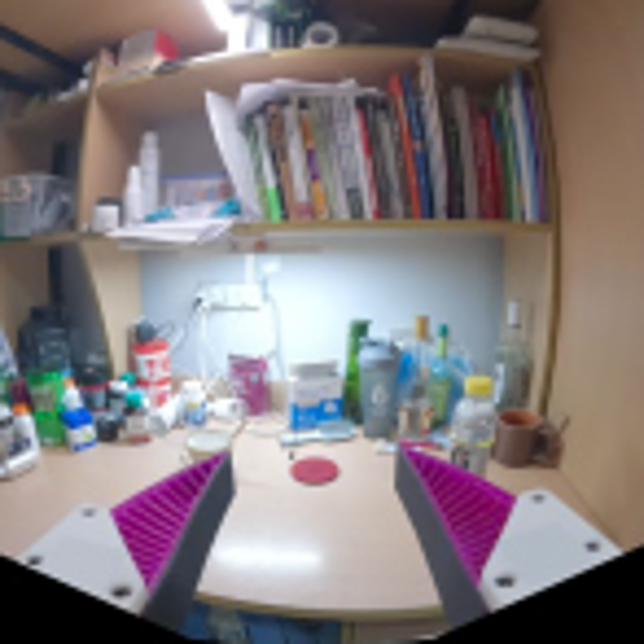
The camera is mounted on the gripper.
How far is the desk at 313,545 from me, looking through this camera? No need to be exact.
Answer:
The range from the camera to the desk at 313,545 is 50 cm.
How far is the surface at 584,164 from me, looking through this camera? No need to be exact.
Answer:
The range from the camera to the surface at 584,164 is 52 cm.
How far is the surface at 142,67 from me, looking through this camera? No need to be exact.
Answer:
The range from the camera to the surface at 142,67 is 65 cm.
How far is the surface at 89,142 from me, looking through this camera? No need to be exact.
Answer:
The range from the camera to the surface at 89,142 is 68 cm.
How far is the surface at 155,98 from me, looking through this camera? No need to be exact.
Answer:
The range from the camera to the surface at 155,98 is 74 cm.
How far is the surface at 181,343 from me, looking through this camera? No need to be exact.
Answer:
The range from the camera to the surface at 181,343 is 113 cm.
